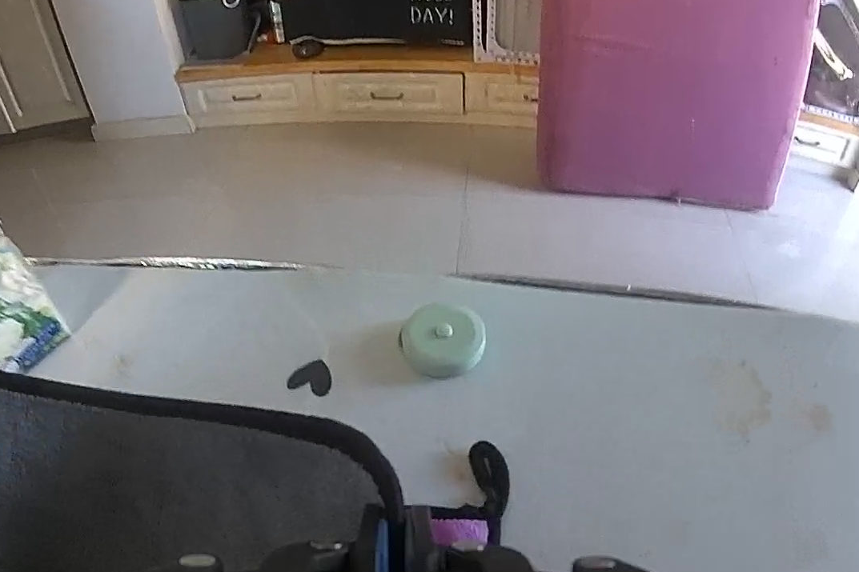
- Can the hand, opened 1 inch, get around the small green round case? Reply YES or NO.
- NO
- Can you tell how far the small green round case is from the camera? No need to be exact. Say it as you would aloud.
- Fourteen inches
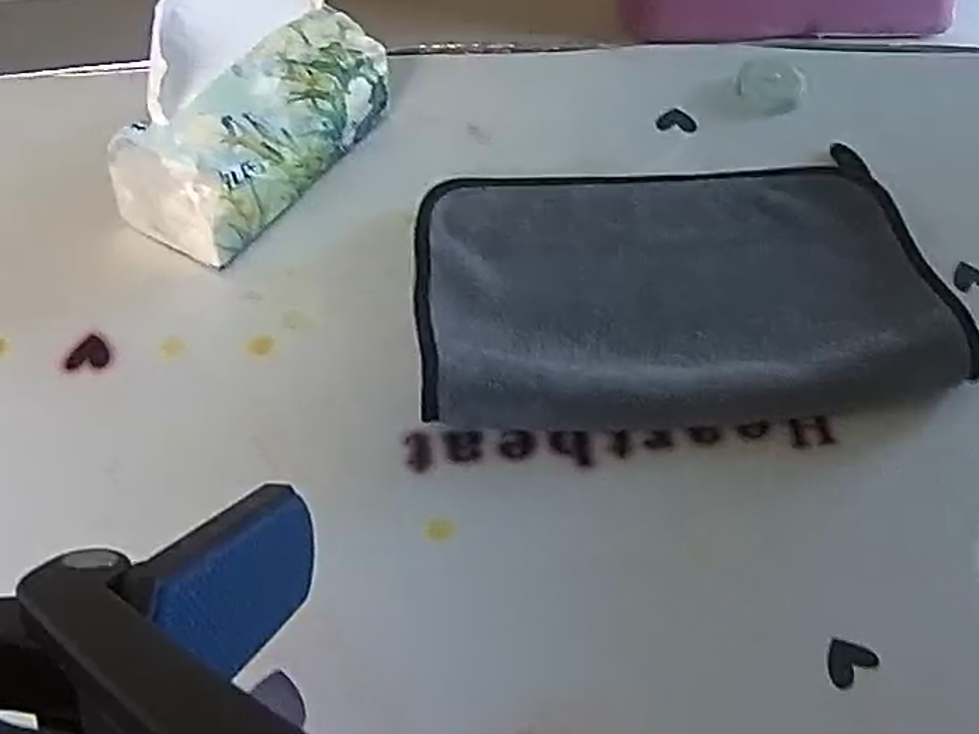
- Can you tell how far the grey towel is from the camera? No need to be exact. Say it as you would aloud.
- Twenty-three inches
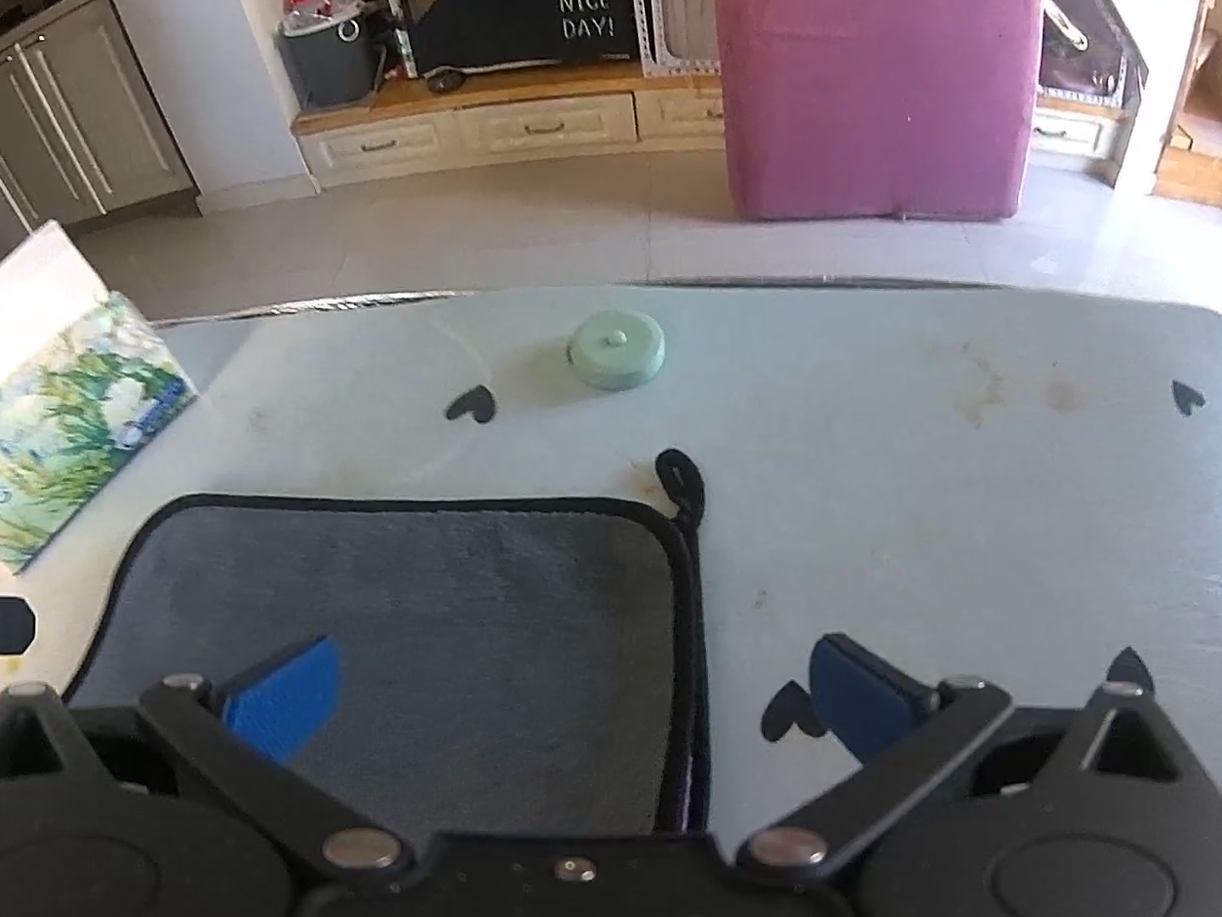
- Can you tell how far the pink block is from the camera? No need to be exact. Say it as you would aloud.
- Fifty-two inches
